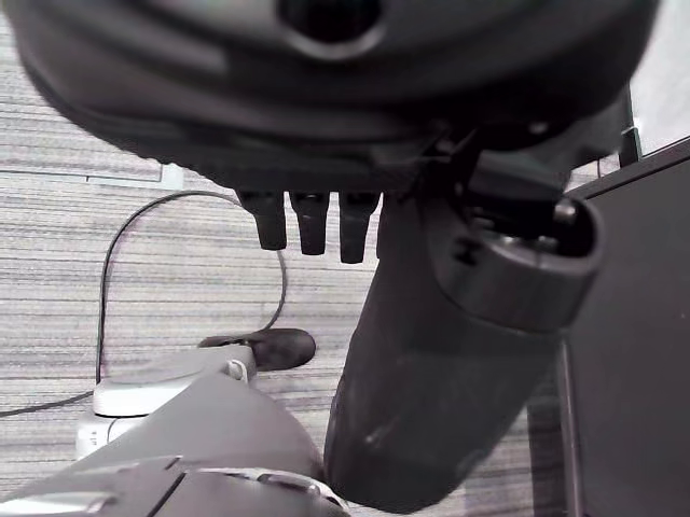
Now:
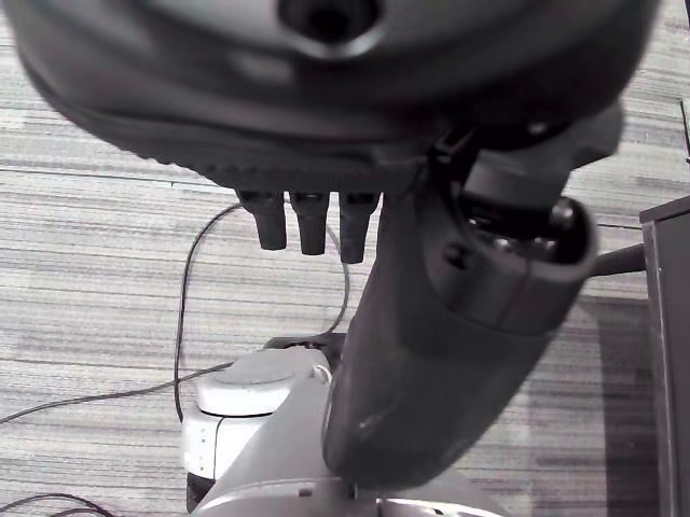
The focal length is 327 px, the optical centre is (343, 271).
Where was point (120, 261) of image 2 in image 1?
moved
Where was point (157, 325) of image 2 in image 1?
moved
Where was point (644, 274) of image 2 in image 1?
out of view
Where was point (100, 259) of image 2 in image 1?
moved
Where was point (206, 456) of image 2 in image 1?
hidden
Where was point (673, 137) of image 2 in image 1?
out of view
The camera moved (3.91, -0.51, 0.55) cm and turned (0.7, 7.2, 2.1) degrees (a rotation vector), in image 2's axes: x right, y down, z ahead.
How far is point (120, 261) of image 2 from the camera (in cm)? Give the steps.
Match in image 1: it moved, so can't triangulate
Depth ~ 5.2 cm
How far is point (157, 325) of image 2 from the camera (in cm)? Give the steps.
Match in image 1: it moved, so can't triangulate
Depth ~ 5.6 cm
